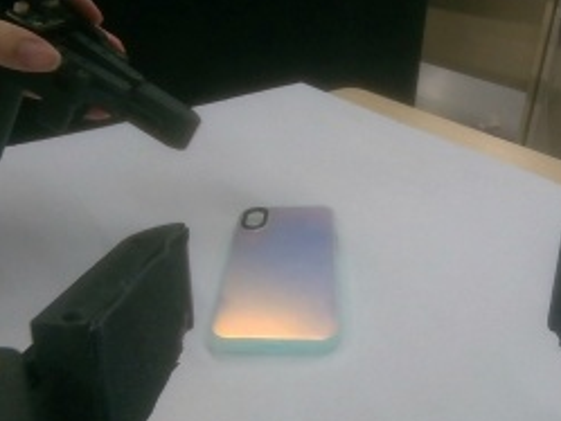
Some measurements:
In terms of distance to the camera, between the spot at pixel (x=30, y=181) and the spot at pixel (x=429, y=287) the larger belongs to the spot at pixel (x=30, y=181).
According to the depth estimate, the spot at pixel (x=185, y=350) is 27.6 cm from the camera.
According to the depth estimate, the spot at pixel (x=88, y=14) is 31.6 cm from the camera.
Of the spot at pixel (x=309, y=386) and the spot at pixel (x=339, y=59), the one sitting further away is the spot at pixel (x=339, y=59).
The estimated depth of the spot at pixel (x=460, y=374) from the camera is 24.6 cm.
